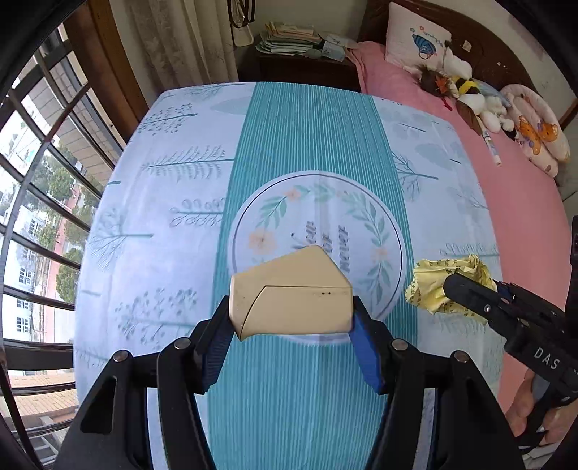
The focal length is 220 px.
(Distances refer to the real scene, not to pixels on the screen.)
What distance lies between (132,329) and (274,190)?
0.238 metres

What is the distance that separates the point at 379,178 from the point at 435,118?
287 mm

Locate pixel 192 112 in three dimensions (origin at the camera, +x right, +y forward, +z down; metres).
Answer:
(-0.165, 0.311, -0.227)

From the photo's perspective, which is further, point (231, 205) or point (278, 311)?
point (231, 205)

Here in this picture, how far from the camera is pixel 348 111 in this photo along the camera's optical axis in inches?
12.90

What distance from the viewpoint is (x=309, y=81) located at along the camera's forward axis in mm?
800

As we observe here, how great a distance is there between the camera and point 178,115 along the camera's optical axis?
309 mm

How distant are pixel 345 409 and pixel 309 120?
39.2 centimetres

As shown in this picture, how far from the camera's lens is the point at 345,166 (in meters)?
0.281

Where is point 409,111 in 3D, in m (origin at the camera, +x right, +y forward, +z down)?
(0.251, 0.348, -0.273)

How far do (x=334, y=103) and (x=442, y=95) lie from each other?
755mm

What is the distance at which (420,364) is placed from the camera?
0.062m

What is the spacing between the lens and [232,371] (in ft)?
0.630

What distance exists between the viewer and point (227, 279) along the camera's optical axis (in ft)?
0.734

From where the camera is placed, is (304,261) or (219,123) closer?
(304,261)

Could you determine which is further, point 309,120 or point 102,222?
point 309,120

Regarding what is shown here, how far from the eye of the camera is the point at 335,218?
25.4 cm

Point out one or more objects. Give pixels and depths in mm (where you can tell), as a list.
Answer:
- cream-coloured angular box (293, 300): 102 mm
- pink blanket (520, 203)
- bed sheet (311, 152): 286 mm
